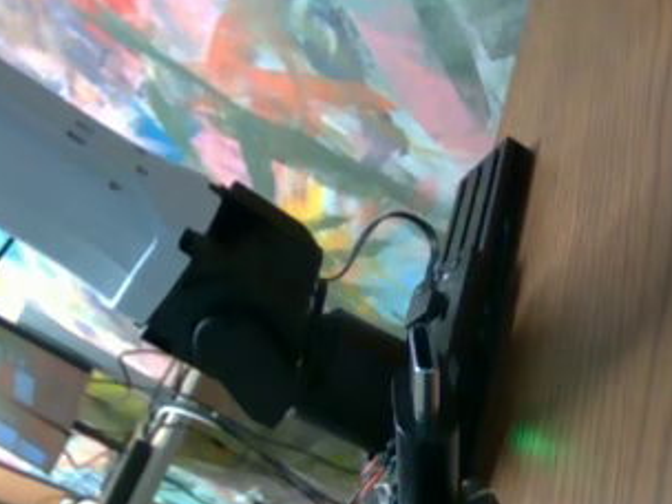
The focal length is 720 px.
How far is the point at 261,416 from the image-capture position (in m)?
0.34

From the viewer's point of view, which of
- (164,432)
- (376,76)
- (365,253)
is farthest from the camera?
(164,432)

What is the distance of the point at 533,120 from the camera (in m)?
0.51

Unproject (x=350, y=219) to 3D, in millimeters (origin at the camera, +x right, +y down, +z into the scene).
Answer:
(28, -53, 1216)

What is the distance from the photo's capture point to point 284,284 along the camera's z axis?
0.34 metres

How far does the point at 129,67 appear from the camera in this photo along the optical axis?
110.6 centimetres

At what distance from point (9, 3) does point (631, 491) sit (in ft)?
3.62

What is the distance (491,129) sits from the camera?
96.2 centimetres

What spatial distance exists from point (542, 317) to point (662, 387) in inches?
4.32

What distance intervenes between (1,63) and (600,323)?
27.5 cm

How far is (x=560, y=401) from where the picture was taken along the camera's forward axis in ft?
1.01

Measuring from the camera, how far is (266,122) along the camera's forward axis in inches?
43.45

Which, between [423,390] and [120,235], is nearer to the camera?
[423,390]

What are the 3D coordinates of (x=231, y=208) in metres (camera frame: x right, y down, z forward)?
(-0.048, -0.020, 0.342)

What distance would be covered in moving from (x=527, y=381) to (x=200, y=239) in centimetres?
16.8

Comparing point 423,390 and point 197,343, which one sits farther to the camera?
point 197,343

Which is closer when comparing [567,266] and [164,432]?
[567,266]

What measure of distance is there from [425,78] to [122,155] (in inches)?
26.78

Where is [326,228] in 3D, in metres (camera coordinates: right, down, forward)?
(-0.013, -0.039, 1.254)

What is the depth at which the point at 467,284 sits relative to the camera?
399 mm

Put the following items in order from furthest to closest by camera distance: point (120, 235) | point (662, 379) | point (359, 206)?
point (359, 206), point (120, 235), point (662, 379)

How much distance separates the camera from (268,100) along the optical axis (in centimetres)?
106.5

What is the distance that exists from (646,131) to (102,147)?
25.9 cm
